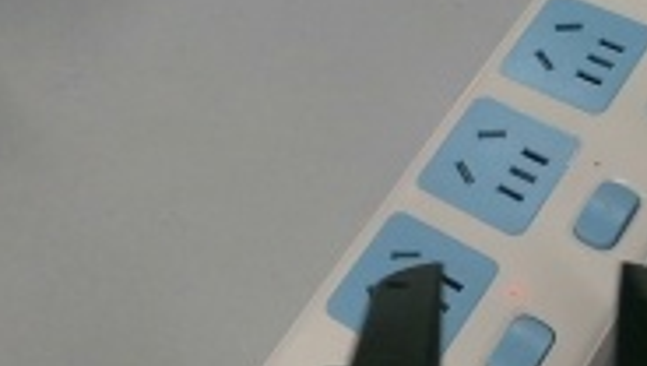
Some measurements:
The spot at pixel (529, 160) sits 19.9 cm from the camera.
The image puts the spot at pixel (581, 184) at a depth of 19.1 cm.
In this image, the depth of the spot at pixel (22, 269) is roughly 27.4 cm.
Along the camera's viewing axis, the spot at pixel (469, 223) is 19.5 cm out.
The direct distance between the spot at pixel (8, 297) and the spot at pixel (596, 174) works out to 19.5 cm.
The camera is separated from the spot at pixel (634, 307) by 9.4 cm.
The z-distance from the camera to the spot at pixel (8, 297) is 27.0 cm.
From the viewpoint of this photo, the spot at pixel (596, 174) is 19.1 cm away.
